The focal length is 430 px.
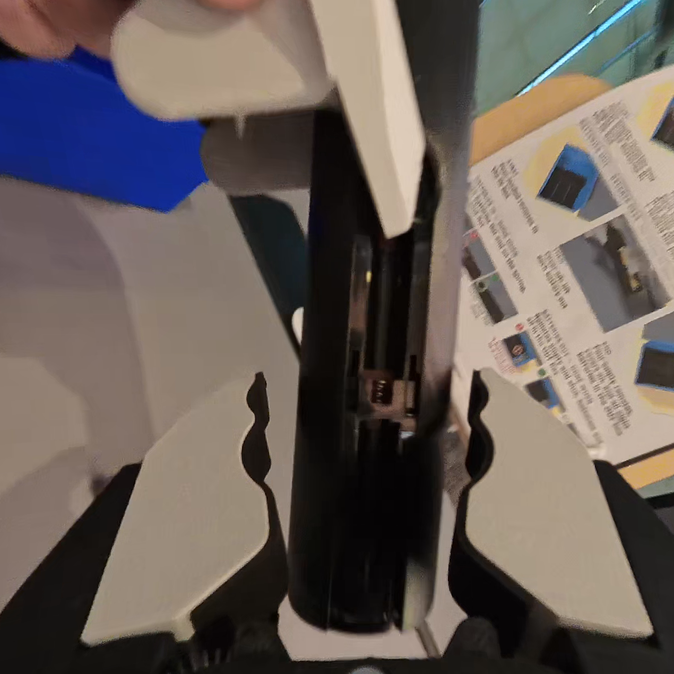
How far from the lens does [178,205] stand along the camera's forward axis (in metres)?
0.428

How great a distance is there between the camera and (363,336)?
4.53 inches

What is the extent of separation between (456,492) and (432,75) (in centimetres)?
45.5

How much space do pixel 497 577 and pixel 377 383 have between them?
0.060m

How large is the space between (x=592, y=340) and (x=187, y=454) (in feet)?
1.125

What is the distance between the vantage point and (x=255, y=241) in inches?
19.45

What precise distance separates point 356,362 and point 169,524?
0.059 m

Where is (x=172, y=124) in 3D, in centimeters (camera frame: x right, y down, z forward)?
(-10.4, -13.2, 31.3)

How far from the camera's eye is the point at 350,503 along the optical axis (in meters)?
0.110

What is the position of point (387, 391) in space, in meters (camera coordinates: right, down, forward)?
(0.014, 0.016, 0.113)

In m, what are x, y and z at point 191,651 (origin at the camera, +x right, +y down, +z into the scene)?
(-0.021, 0.047, 0.059)

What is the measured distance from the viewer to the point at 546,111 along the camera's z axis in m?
0.384

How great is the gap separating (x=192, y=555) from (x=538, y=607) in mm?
55

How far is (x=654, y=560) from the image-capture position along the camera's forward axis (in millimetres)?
61

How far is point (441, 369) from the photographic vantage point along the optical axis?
116mm

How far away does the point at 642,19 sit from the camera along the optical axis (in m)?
4.690

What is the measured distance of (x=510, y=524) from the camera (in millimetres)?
70
